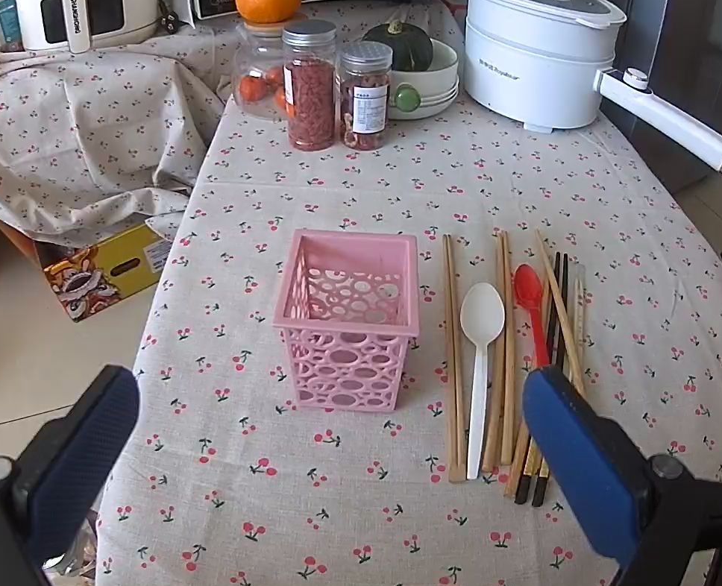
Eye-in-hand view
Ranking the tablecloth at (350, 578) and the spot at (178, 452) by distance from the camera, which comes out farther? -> The spot at (178, 452) is further.
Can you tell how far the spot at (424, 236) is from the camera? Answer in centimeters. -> 42.9 cm.
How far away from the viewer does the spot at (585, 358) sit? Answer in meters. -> 0.337 m, roughly.
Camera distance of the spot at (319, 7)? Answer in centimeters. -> It's 62.3 cm away.
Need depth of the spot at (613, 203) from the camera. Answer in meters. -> Around 0.471 m.
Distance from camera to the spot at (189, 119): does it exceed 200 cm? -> No.
